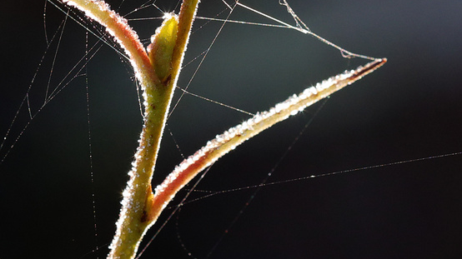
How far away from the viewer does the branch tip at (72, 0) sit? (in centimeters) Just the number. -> 5.8
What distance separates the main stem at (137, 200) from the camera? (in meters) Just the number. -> 0.059
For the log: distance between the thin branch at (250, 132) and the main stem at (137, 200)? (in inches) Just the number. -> 0.4
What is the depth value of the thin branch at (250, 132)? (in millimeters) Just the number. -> 60
